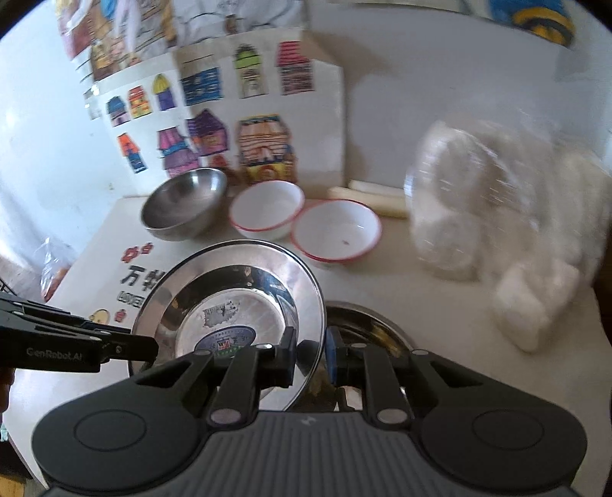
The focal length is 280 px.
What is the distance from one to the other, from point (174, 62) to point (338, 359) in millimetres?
366

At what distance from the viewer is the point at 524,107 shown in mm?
202

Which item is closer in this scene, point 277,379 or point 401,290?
point 277,379

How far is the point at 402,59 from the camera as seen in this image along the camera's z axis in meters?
0.215

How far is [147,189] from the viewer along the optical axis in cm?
43.9

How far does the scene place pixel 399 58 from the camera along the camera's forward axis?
0.215 m

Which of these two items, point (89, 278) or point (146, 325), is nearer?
point (146, 325)

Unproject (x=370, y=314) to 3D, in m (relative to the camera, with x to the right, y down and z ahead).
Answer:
(0.047, 0.039, 0.218)

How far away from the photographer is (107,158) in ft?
1.308

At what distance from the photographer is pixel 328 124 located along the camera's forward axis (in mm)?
295

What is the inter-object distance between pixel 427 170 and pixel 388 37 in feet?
0.466

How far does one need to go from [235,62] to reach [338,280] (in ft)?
0.877

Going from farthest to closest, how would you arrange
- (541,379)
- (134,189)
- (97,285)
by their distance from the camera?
1. (134,189)
2. (97,285)
3. (541,379)

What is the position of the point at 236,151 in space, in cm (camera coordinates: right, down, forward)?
(-9.7, -15.1, 34.9)

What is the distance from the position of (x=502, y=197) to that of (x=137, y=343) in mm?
285

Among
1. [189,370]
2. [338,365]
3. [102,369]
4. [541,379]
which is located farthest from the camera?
[102,369]

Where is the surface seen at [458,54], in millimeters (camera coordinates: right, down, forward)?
(145, -205, 191)

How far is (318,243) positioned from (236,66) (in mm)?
226

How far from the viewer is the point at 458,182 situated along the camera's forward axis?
7.90 inches

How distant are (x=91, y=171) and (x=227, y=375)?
1.961 ft

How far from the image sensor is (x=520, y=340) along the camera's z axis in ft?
0.639

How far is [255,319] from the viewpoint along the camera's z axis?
0.184 meters

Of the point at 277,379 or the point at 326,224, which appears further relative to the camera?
the point at 326,224
